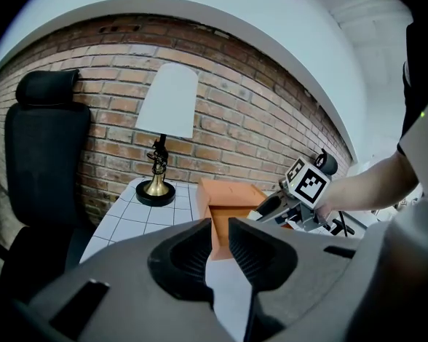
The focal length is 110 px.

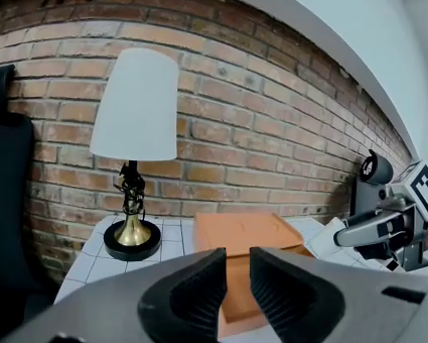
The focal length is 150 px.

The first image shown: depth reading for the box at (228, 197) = 33.4 cm
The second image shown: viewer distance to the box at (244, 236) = 31.5 cm
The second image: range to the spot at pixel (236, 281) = 26.3 cm
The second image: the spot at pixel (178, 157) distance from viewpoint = 42.2 cm
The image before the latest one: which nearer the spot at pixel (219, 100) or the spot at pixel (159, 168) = The spot at pixel (159, 168)
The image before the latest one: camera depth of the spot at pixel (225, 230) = 29.4 cm
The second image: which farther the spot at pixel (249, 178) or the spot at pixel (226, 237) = The spot at pixel (249, 178)
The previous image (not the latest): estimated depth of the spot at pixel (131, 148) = 38.1 cm
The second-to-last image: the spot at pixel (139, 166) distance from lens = 41.2 cm
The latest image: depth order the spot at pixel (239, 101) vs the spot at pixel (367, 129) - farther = The spot at pixel (367, 129)
